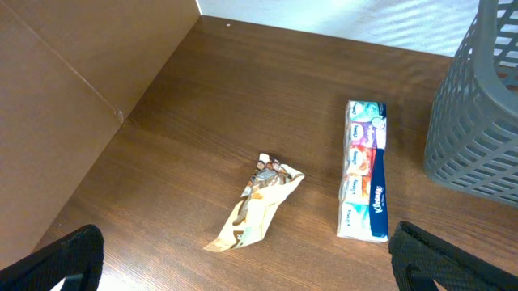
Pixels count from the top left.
Prompt: If you walked around to the far side and faced the camera, would the colourful tissue pack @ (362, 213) be on your right or left relative to the small beige packet @ (276, 179)?
Response: Left

Prompt: If the small beige packet @ (276, 179) were nudged slightly to the left from the camera's view, would the small beige packet @ (276, 179) and the colourful tissue pack end up closer together or further apart?
Response: Further apart

